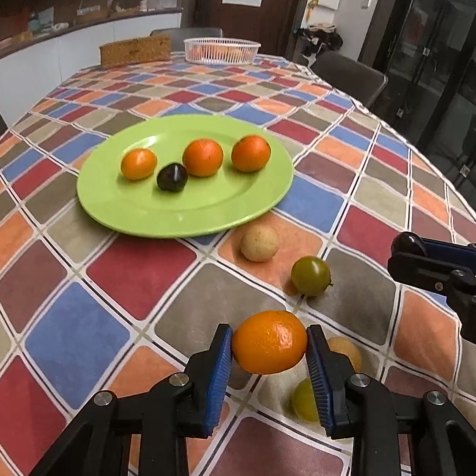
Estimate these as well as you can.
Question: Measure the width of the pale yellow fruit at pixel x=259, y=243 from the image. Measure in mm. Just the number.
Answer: 29

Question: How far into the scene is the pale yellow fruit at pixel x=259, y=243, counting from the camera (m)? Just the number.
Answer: 0.181

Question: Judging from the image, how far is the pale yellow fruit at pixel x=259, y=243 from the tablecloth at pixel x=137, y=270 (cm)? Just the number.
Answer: 9.1

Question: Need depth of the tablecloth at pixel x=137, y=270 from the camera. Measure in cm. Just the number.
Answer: 17.1

